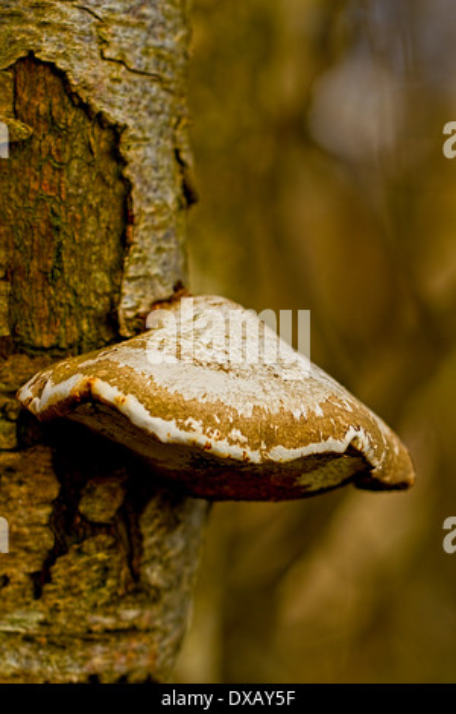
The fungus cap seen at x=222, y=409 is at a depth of 15.1 in.
